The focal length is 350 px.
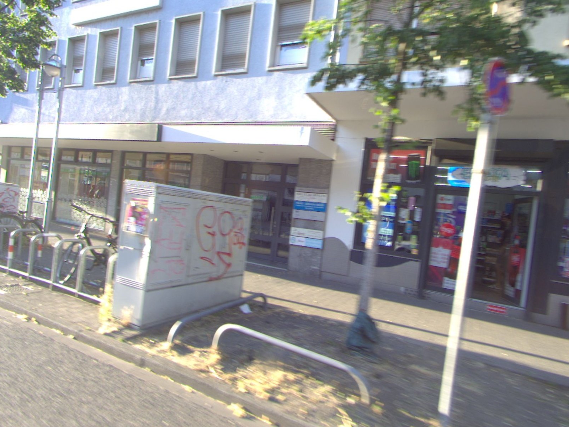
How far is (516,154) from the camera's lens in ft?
20.4

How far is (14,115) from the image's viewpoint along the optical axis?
15.2m

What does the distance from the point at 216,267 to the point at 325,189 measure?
398cm

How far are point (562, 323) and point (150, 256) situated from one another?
679 centimetres

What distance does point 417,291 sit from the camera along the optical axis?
23.8 feet

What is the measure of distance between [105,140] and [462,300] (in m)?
9.56

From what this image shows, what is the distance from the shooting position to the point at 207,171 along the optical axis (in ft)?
34.2

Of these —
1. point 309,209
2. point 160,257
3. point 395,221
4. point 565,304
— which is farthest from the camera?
point 309,209

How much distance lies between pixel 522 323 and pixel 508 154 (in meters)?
2.99

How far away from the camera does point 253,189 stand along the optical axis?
410 inches

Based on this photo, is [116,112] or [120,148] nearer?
[120,148]

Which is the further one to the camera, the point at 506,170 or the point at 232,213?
the point at 506,170

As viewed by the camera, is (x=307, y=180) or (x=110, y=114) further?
(x=110, y=114)

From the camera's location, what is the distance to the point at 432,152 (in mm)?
7277

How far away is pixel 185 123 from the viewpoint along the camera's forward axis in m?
10.6

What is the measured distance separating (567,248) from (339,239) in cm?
477

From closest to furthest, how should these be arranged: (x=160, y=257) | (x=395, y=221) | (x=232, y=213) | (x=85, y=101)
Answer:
(x=160, y=257) < (x=232, y=213) < (x=395, y=221) < (x=85, y=101)

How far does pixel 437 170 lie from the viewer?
23.6ft

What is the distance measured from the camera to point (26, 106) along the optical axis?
14.8 metres

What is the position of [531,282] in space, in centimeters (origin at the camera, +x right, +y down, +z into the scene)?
(454, 122, 620)

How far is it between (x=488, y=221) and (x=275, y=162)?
29.1 ft

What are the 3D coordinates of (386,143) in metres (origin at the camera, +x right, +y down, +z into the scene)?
(1.08, -0.71, 3.68)

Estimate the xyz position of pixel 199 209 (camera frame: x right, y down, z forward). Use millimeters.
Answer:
(-1124, -54, 4713)
